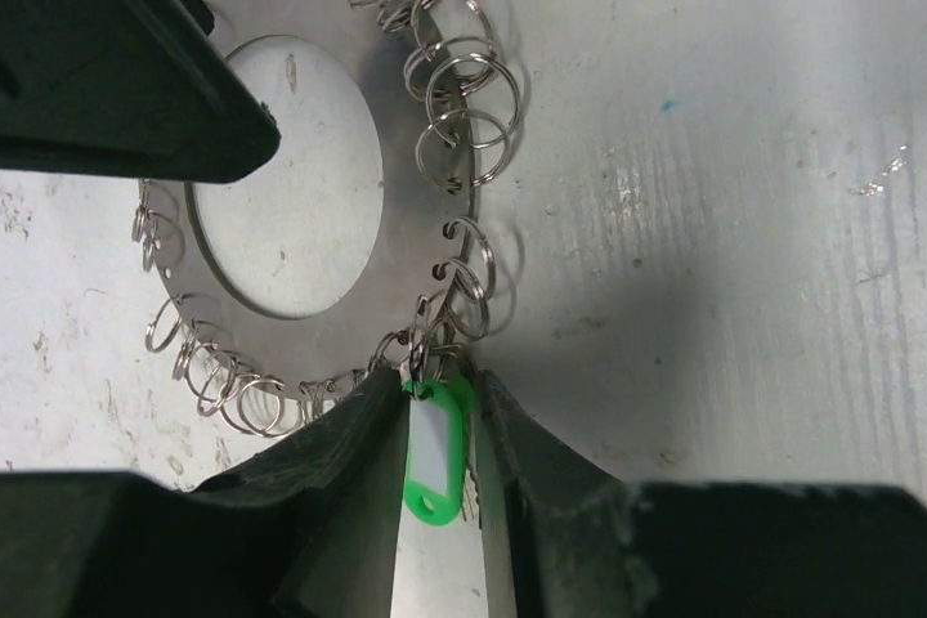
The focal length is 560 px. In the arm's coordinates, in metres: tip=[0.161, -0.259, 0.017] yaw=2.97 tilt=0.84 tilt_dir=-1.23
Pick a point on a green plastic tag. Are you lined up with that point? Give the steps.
Green plastic tag: at (440, 408)
Where the gripper would land if lowered straight down: (450, 372)
Gap right in the picture: about -0.002 m
Gap up in the picture: about -0.011 m
Picture right, in the arm's axes = (cos(yaw), sin(yaw)) = (cos(2.97), sin(2.97)) = (-0.985, 0.171)
Picture up, in the arm's axes = (-sin(yaw), cos(yaw)) = (-0.171, -0.985)
Move = gap right * picture right + gap up * picture up = -0.002 * (-0.985, 0.171) + (-0.011) * (-0.171, -0.985) = (0.004, 0.010) m
Target = tip + move = (0.161, -0.259) + (0.004, 0.010) = (0.165, -0.249) m
Length of the move = sqrt(0.004^2 + 0.010^2) = 0.011 m
Lined up (within 0.02 m)? 0.011 < 0.02, so yes
